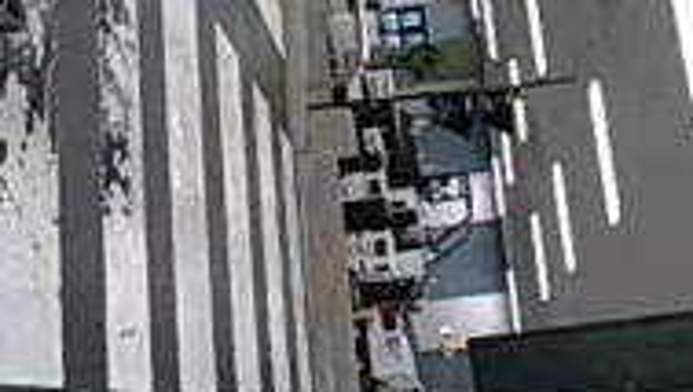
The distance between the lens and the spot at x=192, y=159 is 384.0 centimetres.
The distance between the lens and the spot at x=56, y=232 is 238.7 centimetres.
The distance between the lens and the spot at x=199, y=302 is 365.6 centimetres.
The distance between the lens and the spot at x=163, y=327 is 314.5 centimetres.
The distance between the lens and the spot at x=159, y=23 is 362.1 centimetres.
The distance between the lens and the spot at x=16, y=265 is 211.7 centimetres.
